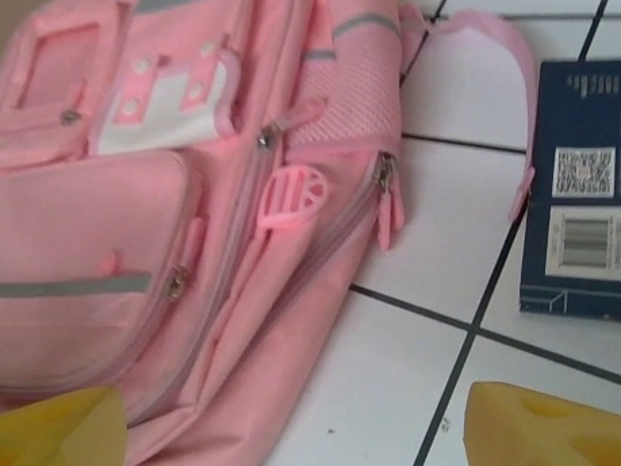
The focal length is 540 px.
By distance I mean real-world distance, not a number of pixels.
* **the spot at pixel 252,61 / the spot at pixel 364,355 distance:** 19.1 cm.
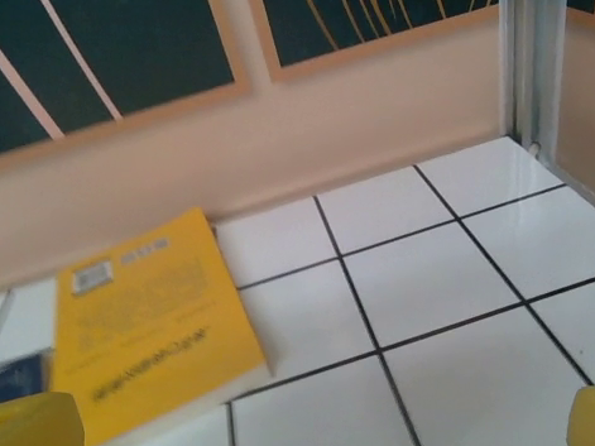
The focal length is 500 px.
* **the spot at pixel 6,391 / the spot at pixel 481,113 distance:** 48.4 cm.
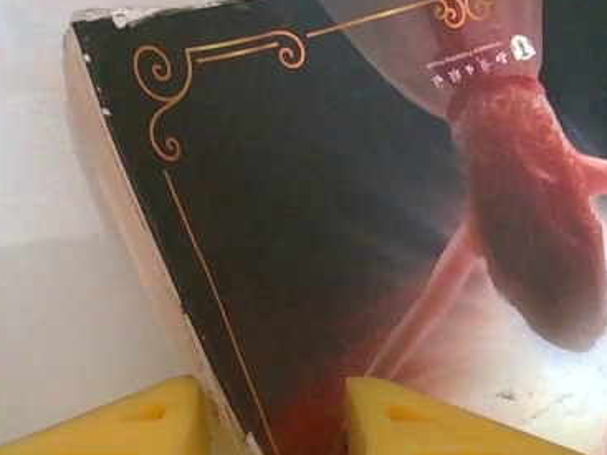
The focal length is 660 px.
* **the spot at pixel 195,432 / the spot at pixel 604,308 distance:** 7.9 cm.
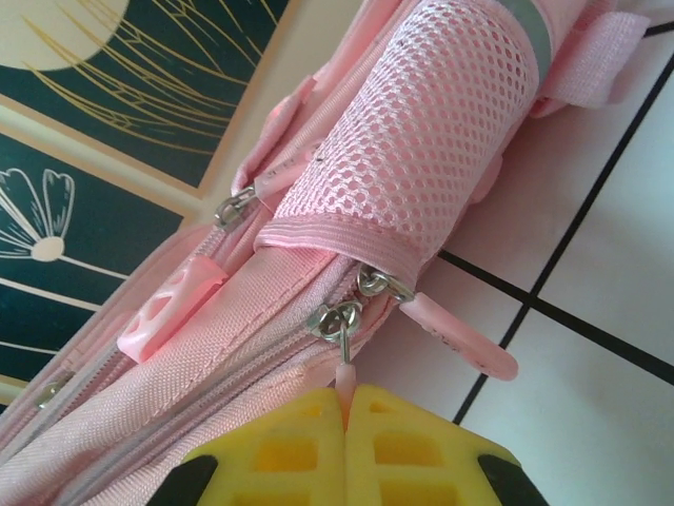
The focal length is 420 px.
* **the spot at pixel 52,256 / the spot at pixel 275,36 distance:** 40.9 cm.
